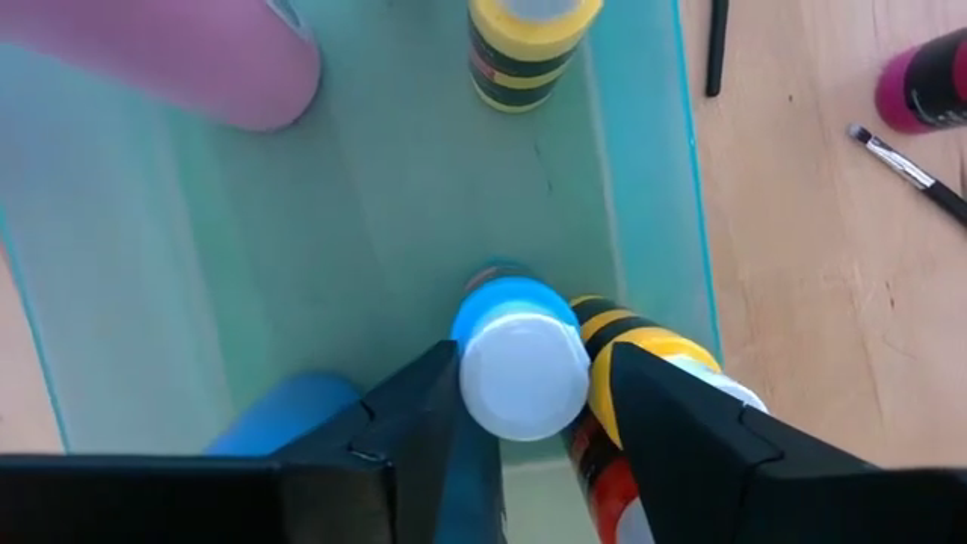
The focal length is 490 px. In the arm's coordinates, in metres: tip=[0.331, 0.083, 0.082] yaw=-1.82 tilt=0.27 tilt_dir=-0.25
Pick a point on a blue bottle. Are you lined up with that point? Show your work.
Blue bottle: at (520, 367)
Where the gripper would land: (533, 362)
Offset right in the image ≈ -0.004 m
Offset up in the image ≈ 0.002 m
Image right, in the arm's axes = (cos(yaw), sin(yaw)) = (cos(-1.82), sin(-1.82)) = (-0.247, -0.969)
Image up, in the arm's axes = (-sin(yaw), cos(yaw)) = (0.969, -0.247)
Move = offset right * image right + offset up * image up = -0.004 * (-0.247, -0.969) + 0.002 * (0.969, -0.247) = (0.003, 0.003) m
Goal = tip + move = (0.331, 0.083) + (0.003, 0.003) = (0.334, 0.086) m
Length of the move = sqrt(0.003^2 + 0.003^2) = 0.004 m
Lined up (within 0.02 m)? 0.004 < 0.02, so yes
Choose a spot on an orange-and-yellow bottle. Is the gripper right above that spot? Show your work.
Orange-and-yellow bottle: at (620, 328)
Where the gripper would land: (533, 362)
Offset right in the image ≈ 0.027 m
Offset up in the image ≈ 0.002 m
Image right, in the arm's axes = (cos(yaw), sin(yaw)) = (cos(-1.82), sin(-1.82)) = (-0.247, -0.969)
Image up, in the arm's axes = (-sin(yaw), cos(yaw)) = (0.969, -0.247)
Move = offset right * image right + offset up * image up = 0.027 * (-0.247, -0.969) + 0.002 * (0.969, -0.247) = (-0.005, -0.027) m
Goal = tip + move = (0.331, 0.083) + (-0.005, -0.027) = (0.326, 0.056) m
Length of the move = sqrt((-0.005)^2 + (-0.027)^2) = 0.027 m
Lined up (within 0.02 m)? 0.027 >= 0.02, so no
